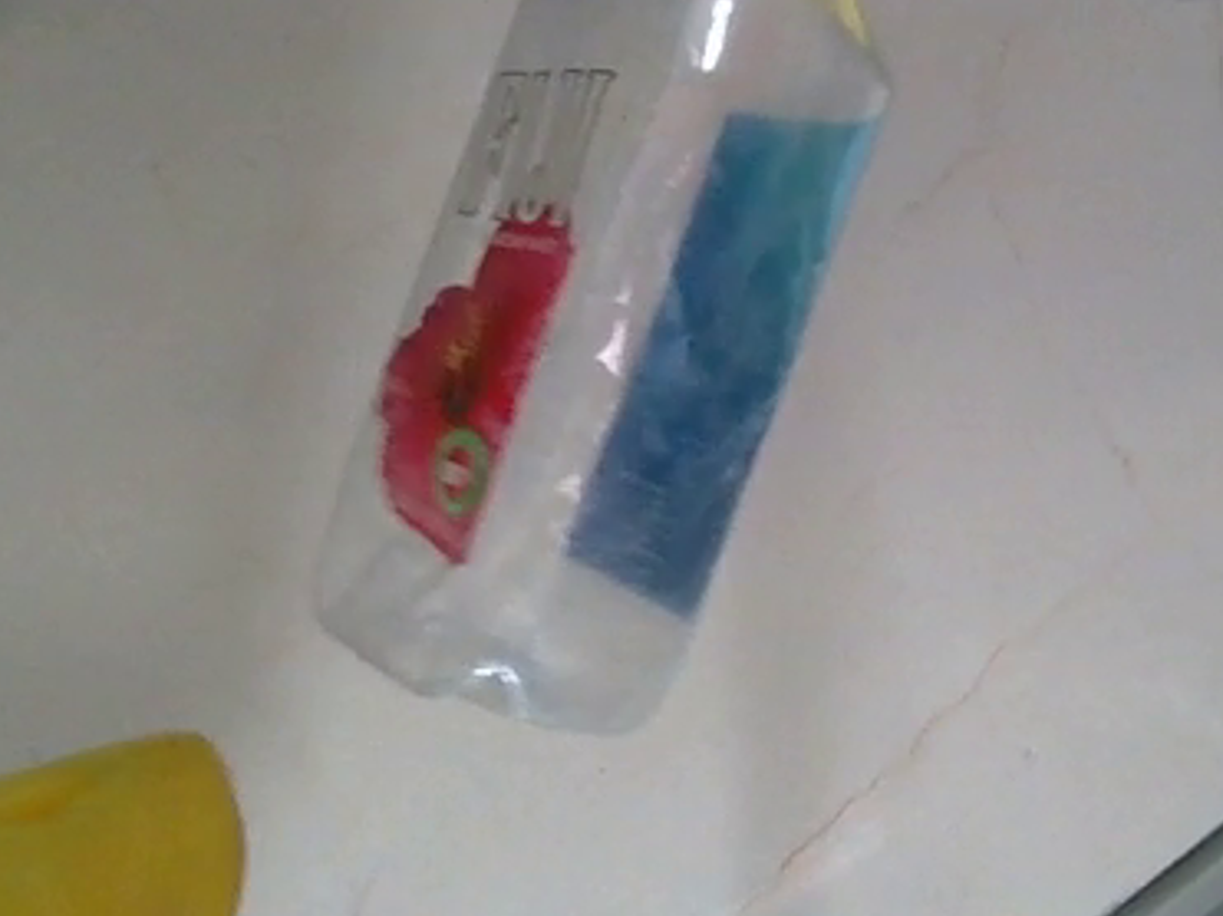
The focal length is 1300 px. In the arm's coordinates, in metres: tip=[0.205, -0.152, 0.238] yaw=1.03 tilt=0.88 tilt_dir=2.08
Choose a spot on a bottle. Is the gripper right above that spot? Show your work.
Bottle: pixel (687, 97)
Going straight down, the gripper lands at: (271, 731)
Offset right in the picture ≈ 0.023 m
Offset up in the picture ≈ 0.090 m
Picture right, in the arm's axes = (cos(yaw), sin(yaw)) = (cos(1.03), sin(1.03)) = (0.515, 0.857)
Picture up, in the arm's axes = (-sin(yaw), cos(yaw)) = (-0.857, 0.515)
Move = offset right · picture right + offset up · picture up = 0.023 · (0.515, 0.857) + 0.090 · (-0.857, 0.515) = (-0.065, 0.066) m
Goal = tip + move = (0.205, -0.152) + (-0.065, 0.066) = (0.140, -0.086) m
Distance to move = √((-0.065)² + 0.066²) = 0.093 m
Lined up (within 0.02 m)? 0.093 ≥ 0.02, so no
